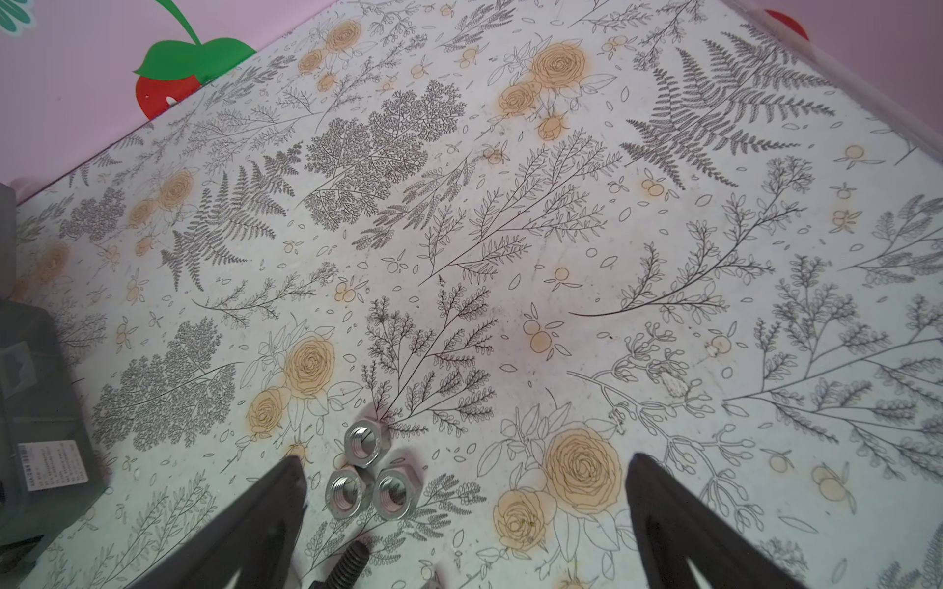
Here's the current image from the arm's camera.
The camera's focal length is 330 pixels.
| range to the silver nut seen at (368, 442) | 20.1 cm |
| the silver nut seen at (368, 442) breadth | 2.7 cm |
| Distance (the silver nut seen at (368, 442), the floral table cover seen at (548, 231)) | 16.9 cm |
